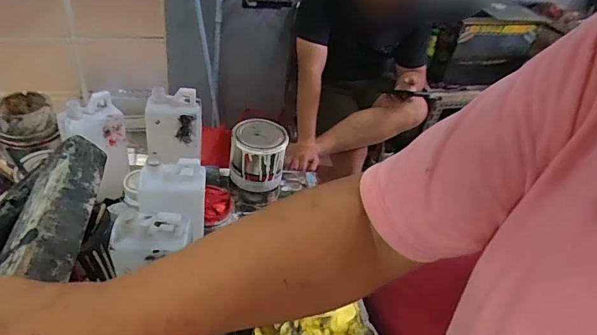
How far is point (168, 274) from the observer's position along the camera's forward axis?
25.4 cm

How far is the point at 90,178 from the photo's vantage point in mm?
345

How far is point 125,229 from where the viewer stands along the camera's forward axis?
1.684ft

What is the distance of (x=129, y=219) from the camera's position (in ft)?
1.640

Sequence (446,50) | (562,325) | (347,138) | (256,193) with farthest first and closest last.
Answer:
1. (446,50)
2. (347,138)
3. (256,193)
4. (562,325)

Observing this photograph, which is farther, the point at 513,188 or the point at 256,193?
the point at 256,193

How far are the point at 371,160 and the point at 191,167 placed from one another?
1847mm

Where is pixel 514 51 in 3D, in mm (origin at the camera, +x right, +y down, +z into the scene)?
(1061, -581, 2216)

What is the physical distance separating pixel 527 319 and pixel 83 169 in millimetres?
331

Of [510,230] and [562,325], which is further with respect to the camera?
[510,230]

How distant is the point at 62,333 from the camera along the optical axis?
0.208 metres

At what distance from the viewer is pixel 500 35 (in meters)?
2.133

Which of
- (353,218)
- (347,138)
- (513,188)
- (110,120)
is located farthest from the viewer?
(347,138)

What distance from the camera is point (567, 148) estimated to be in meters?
0.254

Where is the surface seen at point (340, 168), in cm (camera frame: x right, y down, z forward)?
(15.8, 0.3, 168.9)

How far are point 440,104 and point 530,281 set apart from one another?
1.977 metres

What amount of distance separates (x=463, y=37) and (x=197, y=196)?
1.818m

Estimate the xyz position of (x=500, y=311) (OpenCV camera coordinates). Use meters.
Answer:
(0.122, 0.088, 0.277)

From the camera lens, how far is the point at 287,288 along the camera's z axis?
297 millimetres

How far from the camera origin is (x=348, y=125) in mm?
1613

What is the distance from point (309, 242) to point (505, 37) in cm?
219.2

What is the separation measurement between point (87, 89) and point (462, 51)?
199.8cm

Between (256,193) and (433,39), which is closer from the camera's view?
(256,193)
